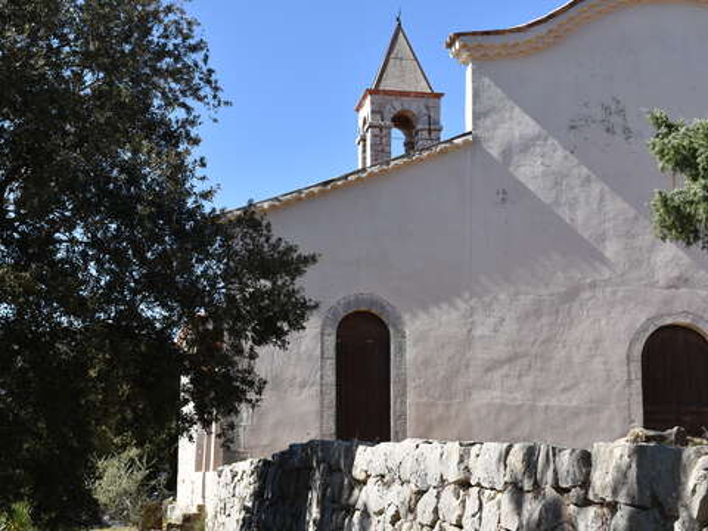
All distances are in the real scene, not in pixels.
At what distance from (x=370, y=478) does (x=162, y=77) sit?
16.7ft

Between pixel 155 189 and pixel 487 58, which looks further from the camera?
pixel 487 58

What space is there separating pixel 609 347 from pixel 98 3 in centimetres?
1040

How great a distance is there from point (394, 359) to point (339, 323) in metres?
1.01

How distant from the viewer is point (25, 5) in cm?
915

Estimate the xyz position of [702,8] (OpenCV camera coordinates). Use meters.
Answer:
(6.18, -4.56, 18.52)

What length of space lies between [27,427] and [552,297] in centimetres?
1007

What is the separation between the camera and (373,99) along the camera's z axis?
77.5 feet

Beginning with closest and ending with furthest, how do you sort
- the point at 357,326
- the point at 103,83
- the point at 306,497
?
the point at 306,497 → the point at 103,83 → the point at 357,326

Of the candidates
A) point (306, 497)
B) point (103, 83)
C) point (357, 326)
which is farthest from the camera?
point (357, 326)

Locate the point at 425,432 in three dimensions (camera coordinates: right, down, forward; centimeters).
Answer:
(110, 258, 1602)

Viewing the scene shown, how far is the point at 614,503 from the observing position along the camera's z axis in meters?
4.31

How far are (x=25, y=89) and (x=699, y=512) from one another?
682cm

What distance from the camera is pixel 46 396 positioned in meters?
8.76

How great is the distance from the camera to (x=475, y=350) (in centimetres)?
1647

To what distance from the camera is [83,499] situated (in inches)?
369

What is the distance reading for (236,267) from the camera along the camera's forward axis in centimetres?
970

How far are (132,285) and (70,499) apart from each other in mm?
2068

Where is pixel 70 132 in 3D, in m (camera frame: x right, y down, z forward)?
(-2.50, -1.18, 9.07)

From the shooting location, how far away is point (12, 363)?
8.73 m

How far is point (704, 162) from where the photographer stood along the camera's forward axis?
43.7 ft

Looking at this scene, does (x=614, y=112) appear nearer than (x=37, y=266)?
No

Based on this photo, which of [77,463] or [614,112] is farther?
[614,112]
